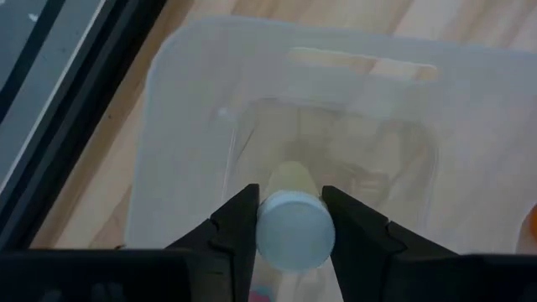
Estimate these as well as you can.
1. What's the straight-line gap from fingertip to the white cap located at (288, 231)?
About 25 mm.
